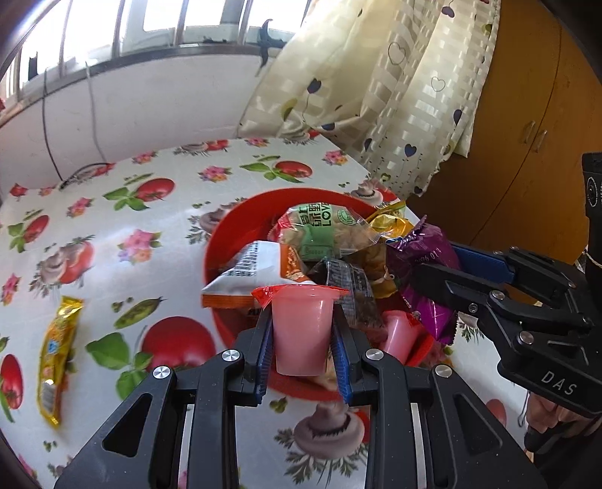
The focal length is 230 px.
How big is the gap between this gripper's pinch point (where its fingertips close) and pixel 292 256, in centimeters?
4.9

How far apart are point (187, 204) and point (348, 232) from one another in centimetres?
21.5

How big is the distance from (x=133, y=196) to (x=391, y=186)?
80.9cm

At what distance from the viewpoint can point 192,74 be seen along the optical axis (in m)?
0.34

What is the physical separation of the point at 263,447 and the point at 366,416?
8.8cm

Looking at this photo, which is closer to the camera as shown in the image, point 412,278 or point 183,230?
point 412,278

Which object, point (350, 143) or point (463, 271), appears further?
point (350, 143)

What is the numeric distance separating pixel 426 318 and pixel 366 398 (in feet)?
0.22

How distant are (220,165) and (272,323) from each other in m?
0.35

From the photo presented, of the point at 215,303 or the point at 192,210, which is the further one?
the point at 192,210

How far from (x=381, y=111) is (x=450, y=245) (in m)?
0.44

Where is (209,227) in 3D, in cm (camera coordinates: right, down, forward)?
(-10.8, -3.1, 26.3)

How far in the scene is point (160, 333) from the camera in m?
0.17

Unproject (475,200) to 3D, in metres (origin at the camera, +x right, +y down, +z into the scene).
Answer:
(0.700, -0.207, 0.708)

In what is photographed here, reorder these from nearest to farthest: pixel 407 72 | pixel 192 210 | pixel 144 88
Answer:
1. pixel 192 210
2. pixel 144 88
3. pixel 407 72

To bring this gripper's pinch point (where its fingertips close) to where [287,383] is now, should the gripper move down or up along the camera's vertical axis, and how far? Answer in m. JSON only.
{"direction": "down", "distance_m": 0.050}

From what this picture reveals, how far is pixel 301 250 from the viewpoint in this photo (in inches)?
8.65

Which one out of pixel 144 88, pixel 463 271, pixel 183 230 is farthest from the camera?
pixel 144 88

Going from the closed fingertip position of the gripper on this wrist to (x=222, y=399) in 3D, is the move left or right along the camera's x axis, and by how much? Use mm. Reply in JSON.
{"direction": "left", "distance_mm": 23}

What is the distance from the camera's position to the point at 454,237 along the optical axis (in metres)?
0.84

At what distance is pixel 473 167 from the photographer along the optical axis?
67.0cm

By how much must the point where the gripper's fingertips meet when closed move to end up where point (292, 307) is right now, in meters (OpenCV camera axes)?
(-0.003, -0.011, -0.032)

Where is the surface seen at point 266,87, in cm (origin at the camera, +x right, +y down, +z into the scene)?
(-7.2, -36.4, 41.0)

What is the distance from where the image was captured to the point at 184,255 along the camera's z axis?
8.95 inches

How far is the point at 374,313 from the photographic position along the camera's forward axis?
0.18 meters

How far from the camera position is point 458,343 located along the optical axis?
21.6 cm

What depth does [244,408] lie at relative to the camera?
0.471 ft
